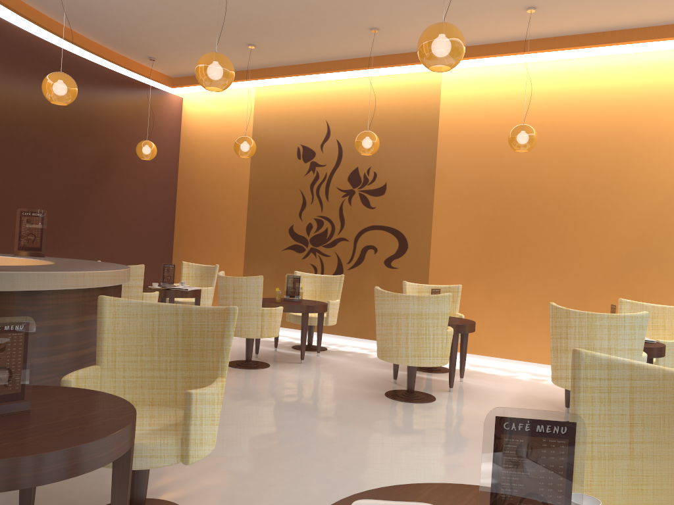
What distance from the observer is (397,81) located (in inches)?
324

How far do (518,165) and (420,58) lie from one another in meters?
4.16

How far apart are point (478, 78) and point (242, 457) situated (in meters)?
5.93

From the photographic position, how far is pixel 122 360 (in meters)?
2.96

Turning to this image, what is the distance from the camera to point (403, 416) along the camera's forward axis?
4.80m

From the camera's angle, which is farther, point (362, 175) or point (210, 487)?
point (362, 175)

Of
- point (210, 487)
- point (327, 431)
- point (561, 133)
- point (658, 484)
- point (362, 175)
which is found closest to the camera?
point (658, 484)

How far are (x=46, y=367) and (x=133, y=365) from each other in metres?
0.67

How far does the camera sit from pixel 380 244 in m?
8.27

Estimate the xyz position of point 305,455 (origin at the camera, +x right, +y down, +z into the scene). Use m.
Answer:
(-0.20, 1.30, 3.73)

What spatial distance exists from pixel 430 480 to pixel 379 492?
2.08m

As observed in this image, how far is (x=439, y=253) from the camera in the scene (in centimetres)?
786

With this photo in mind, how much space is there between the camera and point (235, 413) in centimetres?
455

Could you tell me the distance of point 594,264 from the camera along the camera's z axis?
697 centimetres

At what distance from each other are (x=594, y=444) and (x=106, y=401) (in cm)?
181

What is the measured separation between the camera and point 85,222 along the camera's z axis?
8380 mm

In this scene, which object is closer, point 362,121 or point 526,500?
point 526,500

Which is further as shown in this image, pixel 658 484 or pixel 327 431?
pixel 327 431

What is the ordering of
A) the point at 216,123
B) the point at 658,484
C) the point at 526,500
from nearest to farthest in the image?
the point at 526,500, the point at 658,484, the point at 216,123

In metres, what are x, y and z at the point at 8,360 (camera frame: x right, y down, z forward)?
(-1.13, 0.37, 2.01)

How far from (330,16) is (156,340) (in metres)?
4.89

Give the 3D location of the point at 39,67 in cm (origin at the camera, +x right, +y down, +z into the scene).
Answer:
(-380, -237, 745)

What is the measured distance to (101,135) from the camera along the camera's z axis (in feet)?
28.1
